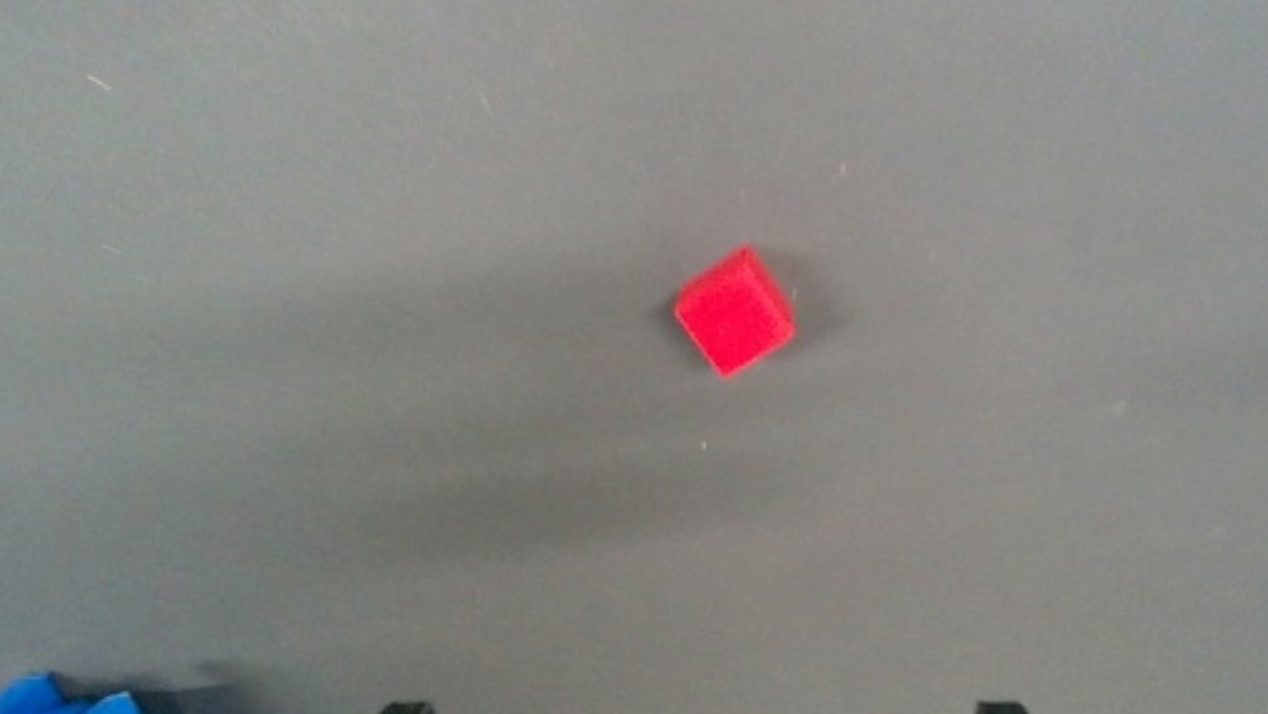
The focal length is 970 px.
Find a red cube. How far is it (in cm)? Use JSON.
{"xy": [734, 309], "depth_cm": 39.1}
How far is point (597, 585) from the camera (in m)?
0.480
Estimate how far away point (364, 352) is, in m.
0.436
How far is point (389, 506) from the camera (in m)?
0.465
